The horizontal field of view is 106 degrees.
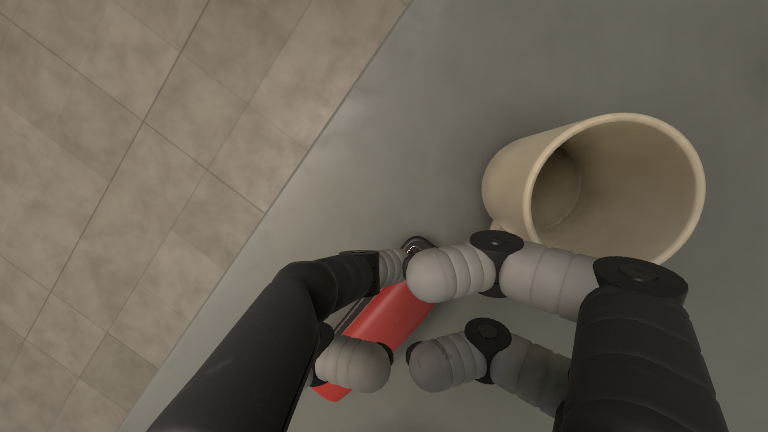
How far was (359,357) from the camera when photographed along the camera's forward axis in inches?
3.88

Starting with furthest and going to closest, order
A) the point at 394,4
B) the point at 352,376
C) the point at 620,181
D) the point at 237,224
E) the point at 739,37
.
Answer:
the point at 237,224 > the point at 394,4 > the point at 739,37 > the point at 620,181 > the point at 352,376

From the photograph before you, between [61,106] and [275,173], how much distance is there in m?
0.900

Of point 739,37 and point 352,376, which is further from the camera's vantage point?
point 739,37

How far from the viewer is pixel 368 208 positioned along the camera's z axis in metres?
0.244

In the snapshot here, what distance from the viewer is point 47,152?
1.193 meters

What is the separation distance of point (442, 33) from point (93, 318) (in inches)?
72.45

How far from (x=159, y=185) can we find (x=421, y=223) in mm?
1329

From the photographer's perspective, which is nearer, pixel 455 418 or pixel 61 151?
pixel 455 418

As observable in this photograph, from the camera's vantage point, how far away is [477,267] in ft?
0.276

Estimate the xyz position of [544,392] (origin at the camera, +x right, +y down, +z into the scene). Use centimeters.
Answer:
(4.8, 5.3, 8.7)

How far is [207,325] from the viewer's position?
10.88 inches

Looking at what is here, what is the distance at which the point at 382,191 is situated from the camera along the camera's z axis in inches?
9.46

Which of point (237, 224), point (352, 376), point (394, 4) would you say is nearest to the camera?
point (352, 376)

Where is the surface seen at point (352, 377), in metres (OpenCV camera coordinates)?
(-0.010, 0.054, 0.097)

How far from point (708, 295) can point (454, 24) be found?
292mm

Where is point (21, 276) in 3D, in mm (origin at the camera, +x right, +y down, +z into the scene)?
(-1626, 271, 1307)

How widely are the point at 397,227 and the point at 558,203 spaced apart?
0.126 m

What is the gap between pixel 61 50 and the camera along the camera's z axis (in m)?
1.115

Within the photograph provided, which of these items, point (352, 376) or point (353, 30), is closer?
point (352, 376)

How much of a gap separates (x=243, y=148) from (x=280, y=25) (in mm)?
459

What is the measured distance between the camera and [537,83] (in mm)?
217

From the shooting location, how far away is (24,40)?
112.1cm
